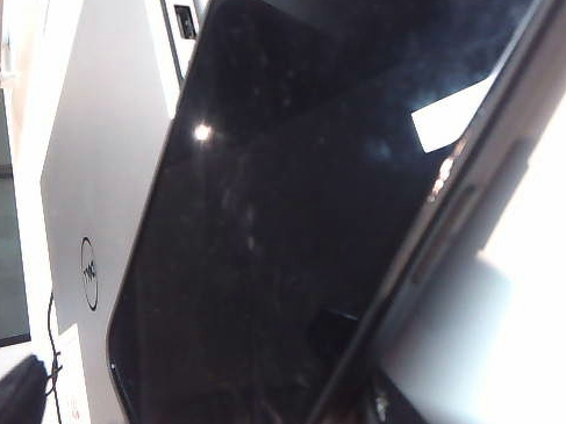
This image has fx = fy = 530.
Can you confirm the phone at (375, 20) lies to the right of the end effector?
yep

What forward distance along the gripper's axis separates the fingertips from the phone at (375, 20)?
2.5 cm

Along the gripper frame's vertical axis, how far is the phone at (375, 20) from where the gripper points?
up: 5.7 cm

